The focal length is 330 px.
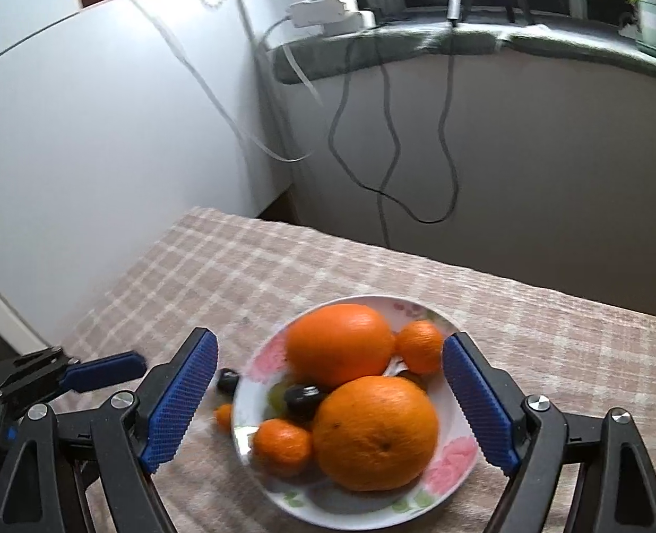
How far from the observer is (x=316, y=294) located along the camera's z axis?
326 mm

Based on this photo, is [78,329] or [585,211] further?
[585,211]

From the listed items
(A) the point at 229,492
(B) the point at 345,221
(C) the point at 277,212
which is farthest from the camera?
(C) the point at 277,212

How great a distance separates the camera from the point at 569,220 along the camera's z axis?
445mm

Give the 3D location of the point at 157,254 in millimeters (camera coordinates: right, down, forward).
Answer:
(-256, -16, 447)

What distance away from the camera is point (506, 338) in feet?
0.786

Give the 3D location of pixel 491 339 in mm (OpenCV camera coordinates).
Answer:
(135, 62, 244)

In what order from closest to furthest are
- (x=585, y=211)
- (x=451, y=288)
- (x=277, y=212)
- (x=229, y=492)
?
1. (x=229, y=492)
2. (x=451, y=288)
3. (x=585, y=211)
4. (x=277, y=212)

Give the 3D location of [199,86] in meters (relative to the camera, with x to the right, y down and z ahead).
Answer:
(-0.228, -0.315, 0.482)

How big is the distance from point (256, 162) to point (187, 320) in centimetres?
41.9

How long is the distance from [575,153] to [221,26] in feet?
2.125

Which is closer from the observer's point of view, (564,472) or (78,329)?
(564,472)

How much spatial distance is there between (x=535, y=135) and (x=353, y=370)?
43.9 centimetres

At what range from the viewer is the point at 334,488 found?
0.581 ft

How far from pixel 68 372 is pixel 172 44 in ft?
1.698

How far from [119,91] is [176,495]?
515 mm

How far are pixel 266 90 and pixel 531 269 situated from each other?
651 mm

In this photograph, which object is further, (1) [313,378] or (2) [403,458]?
(1) [313,378]

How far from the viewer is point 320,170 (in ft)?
2.217

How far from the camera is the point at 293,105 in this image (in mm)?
597

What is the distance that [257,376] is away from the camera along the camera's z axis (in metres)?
0.239

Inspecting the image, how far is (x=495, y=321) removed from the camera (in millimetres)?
254

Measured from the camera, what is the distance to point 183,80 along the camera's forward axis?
45.2 cm
